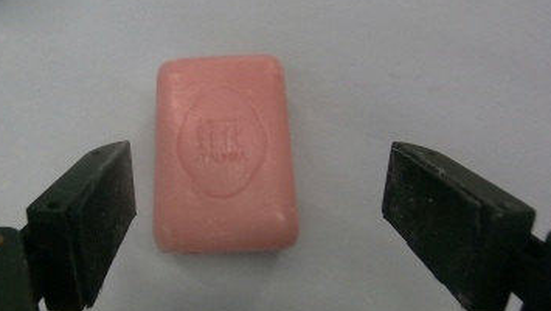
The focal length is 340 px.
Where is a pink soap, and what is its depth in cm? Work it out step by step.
Position in the image: (224, 178)
Edges: (225, 56), (225, 251)
Size in the image = 251 - 56 = 195 px
True size ≈ 7.3 cm
Depth = focal length × true size / size in the image = 340 × 7.3 / 195 = 12.7 cm
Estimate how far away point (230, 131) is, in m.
0.12
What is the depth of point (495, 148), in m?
0.15
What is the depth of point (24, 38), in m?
0.17
